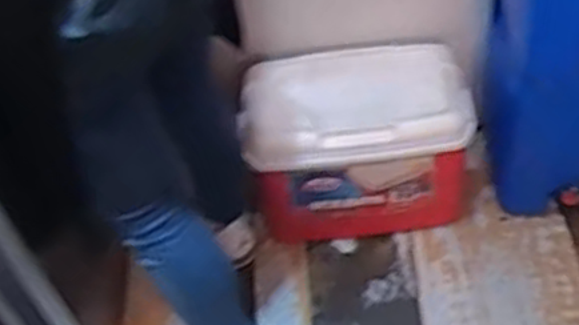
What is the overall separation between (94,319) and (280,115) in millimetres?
514

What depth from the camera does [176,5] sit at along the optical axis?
104.3cm

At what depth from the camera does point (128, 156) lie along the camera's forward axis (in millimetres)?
1296

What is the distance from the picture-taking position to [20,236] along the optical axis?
1282 millimetres

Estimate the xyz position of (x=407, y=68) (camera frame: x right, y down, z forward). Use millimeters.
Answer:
(206, -164, 1475)

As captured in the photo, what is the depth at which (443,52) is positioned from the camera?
1514 millimetres

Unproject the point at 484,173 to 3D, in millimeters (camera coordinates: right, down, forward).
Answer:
(390, 22, 1680)

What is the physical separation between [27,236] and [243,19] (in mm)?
487

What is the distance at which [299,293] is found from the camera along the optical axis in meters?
1.608

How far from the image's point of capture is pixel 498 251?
63.62 inches

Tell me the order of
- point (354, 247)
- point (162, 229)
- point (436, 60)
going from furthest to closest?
point (354, 247)
point (436, 60)
point (162, 229)

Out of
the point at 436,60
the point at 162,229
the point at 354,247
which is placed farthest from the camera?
the point at 354,247

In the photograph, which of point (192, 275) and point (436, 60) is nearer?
point (192, 275)

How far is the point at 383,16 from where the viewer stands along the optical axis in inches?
58.91

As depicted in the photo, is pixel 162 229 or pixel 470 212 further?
pixel 470 212

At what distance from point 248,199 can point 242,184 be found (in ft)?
0.200

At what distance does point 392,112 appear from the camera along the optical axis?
1439 millimetres

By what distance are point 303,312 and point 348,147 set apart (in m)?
0.343

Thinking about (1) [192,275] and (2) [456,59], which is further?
(2) [456,59]

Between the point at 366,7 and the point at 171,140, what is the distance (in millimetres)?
415

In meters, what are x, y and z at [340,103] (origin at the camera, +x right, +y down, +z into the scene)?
(0.090, -0.103, 1.471)

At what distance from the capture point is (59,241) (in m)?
1.357

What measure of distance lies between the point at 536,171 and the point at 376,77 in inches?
14.82
